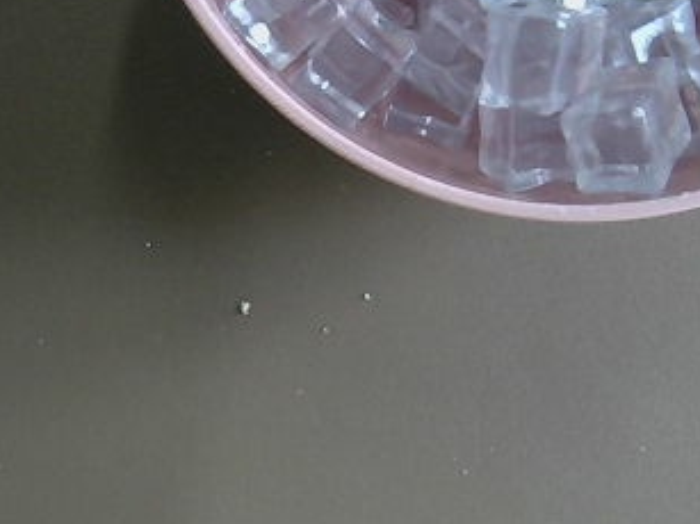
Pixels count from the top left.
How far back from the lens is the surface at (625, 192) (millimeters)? 244 mm.
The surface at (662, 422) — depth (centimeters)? 33 cm.
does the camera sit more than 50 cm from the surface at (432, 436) Nope.
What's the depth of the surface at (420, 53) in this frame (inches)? 11 in.
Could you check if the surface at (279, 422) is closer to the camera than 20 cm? Nope.
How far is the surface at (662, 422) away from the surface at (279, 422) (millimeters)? 119 mm.
